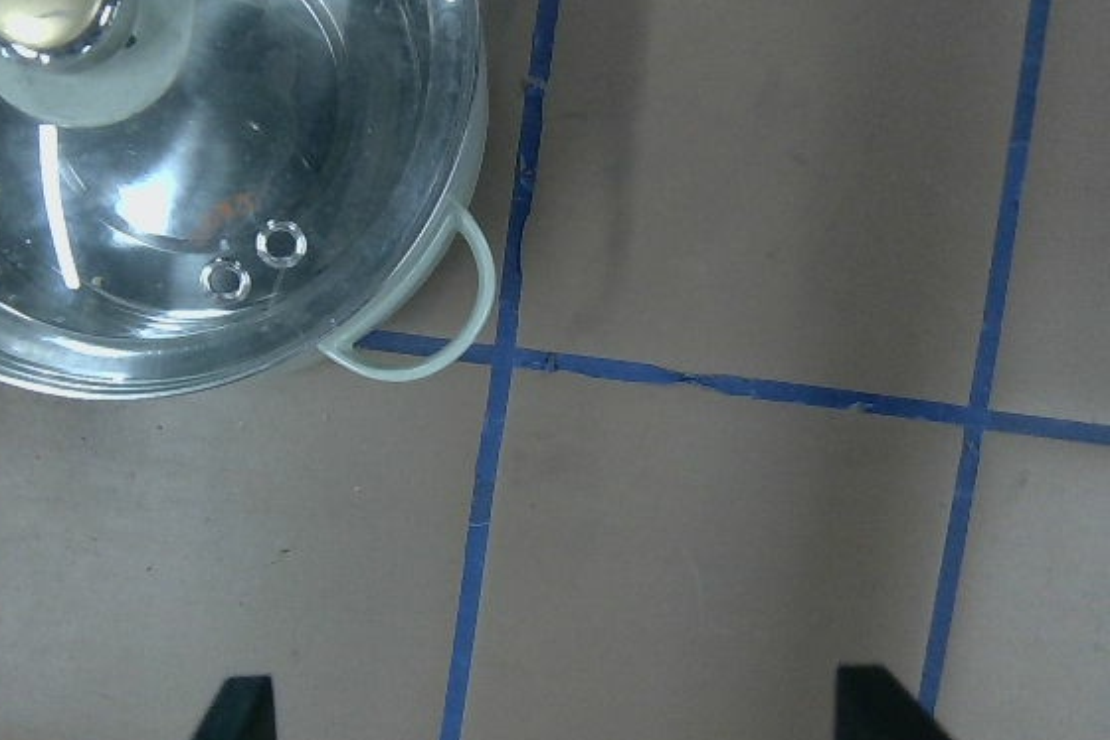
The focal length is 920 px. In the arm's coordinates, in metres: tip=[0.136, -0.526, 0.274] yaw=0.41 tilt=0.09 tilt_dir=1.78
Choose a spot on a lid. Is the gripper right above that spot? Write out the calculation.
Lid: pixel (202, 204)
Going straight down, the gripper lands at: (501, 468)
Offset right in the picture ≈ -0.125 m
Offset up in the picture ≈ 0.122 m
Picture right, in the arm's axes = (cos(yaw), sin(yaw)) = (cos(0.41), sin(0.41)) = (0.917, 0.399)
Picture up, in the arm's axes = (-sin(yaw), cos(yaw)) = (-0.399, 0.917)
Move = offset right × picture right + offset up × picture up = -0.125 × (0.917, 0.399) + 0.122 × (-0.399, 0.917) = (-0.163, 0.062) m
Target = tip + move = (0.136, -0.526) + (-0.163, 0.062) = (-0.027, -0.464) m
Distance to move = √((-0.163)² + 0.062²) = 0.174 m
Lined up (within 0.02 m)? 0.174 ≥ 0.02, so no
